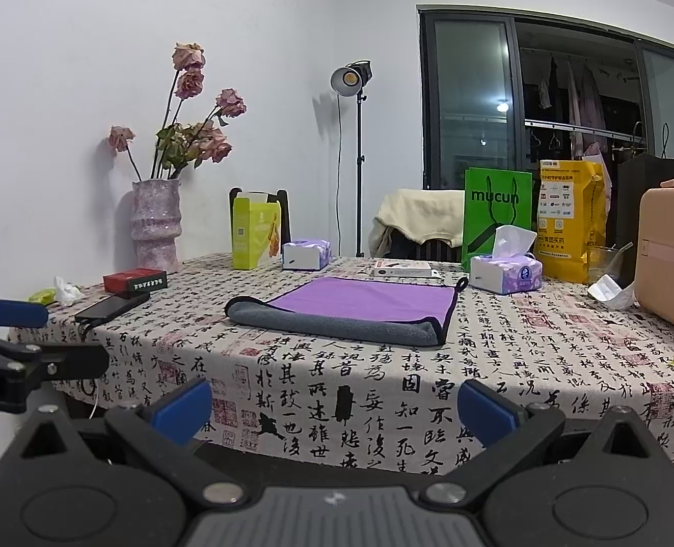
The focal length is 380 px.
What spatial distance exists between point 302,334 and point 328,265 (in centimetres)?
54.4

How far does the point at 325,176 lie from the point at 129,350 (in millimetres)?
1921

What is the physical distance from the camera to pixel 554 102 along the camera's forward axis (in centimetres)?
289.3

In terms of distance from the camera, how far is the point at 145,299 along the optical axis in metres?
0.623

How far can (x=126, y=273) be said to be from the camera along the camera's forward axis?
27.52 inches

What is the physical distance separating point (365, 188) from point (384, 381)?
2.051 meters

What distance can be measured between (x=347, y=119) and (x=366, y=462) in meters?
2.131

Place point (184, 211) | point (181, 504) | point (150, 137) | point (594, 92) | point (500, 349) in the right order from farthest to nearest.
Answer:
point (594, 92) → point (184, 211) → point (150, 137) → point (500, 349) → point (181, 504)

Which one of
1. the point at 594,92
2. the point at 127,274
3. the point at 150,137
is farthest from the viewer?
the point at 594,92

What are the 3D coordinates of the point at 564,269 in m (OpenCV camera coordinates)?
(0.568, -0.015, 0.828)

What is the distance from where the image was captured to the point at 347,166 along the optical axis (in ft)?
7.202

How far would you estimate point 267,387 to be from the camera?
15.59 inches

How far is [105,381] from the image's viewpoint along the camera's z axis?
482 mm

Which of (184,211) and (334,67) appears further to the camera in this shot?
(334,67)

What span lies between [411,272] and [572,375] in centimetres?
54.1

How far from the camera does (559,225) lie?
32.64 inches

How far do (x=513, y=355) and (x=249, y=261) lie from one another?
0.693m

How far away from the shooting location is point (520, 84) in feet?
6.753

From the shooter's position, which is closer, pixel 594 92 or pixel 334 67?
pixel 334 67

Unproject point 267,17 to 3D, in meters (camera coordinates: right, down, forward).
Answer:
(-0.315, -1.184, 1.430)

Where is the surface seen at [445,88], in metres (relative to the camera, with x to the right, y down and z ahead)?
(0.720, -1.246, 2.247)

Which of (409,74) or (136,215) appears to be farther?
(409,74)

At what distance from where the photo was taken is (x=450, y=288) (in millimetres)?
712
